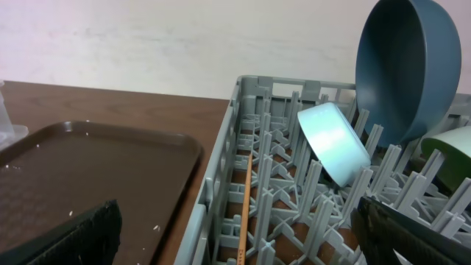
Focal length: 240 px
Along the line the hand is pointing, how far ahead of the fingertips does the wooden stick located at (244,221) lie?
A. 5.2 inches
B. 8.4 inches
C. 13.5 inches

A

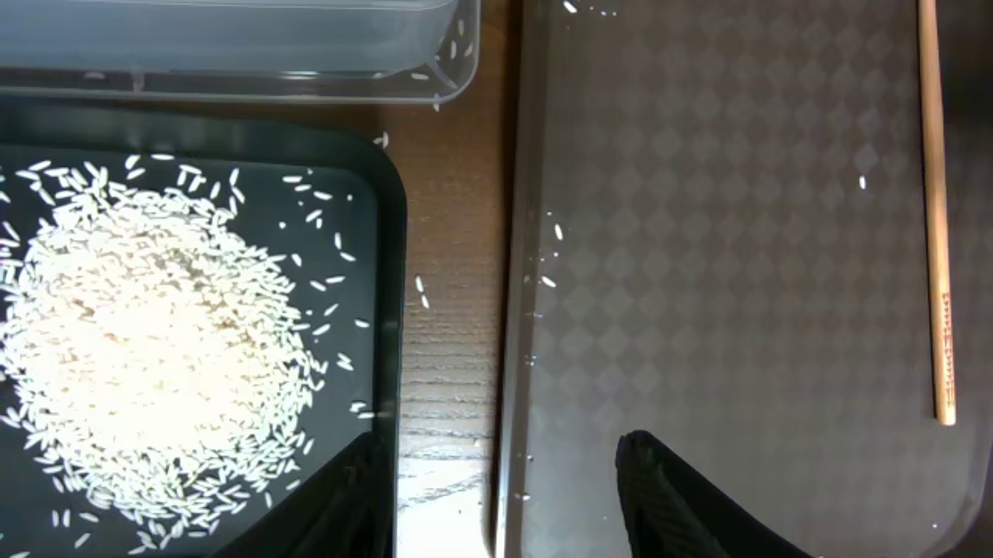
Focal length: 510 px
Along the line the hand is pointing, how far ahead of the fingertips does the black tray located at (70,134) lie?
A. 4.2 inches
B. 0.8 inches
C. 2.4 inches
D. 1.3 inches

A

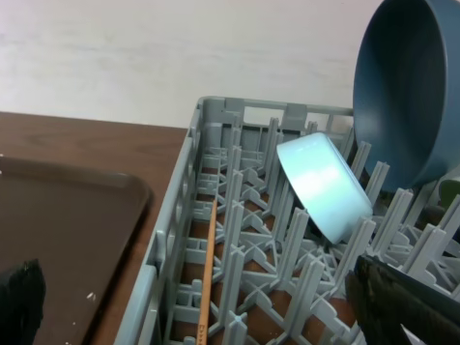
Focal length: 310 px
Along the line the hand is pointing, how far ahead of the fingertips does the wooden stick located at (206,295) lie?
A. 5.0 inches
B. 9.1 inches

A

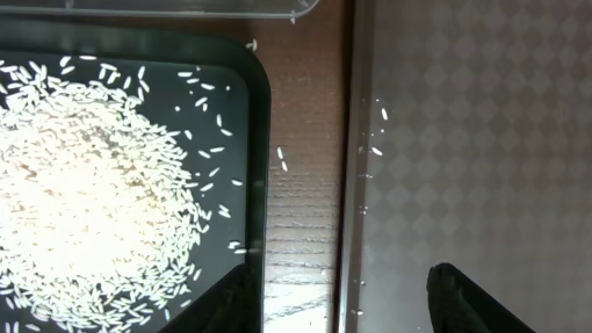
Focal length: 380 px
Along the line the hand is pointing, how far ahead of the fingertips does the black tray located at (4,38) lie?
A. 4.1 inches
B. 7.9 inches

A

